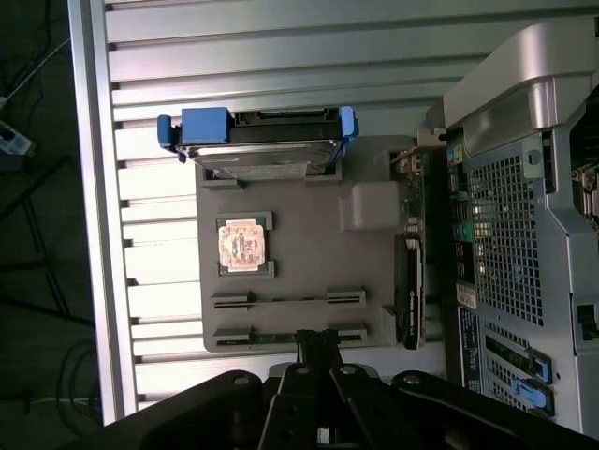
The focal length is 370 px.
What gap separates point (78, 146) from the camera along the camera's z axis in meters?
1.17

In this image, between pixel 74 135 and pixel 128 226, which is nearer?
pixel 128 226

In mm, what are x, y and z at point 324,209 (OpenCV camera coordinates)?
(25, -20, 360)

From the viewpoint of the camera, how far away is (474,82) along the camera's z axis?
259mm

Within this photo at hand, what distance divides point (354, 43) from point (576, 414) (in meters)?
0.35

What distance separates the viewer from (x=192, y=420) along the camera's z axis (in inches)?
3.36

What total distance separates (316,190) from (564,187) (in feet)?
0.66

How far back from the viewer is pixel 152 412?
84 mm

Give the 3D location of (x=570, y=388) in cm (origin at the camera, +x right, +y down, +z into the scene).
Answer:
(15.6, 9.1, 20.9)

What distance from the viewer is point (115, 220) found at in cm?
37.1

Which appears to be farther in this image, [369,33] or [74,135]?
[74,135]

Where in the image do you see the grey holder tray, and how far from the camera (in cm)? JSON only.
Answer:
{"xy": [317, 252], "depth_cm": 36.0}

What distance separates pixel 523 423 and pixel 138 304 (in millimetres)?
362

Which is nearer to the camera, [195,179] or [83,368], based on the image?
[195,179]

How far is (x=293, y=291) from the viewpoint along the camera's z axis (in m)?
0.36

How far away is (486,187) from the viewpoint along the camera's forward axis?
28.5cm

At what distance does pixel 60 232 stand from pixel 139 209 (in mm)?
990

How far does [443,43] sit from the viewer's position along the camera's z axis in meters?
0.36
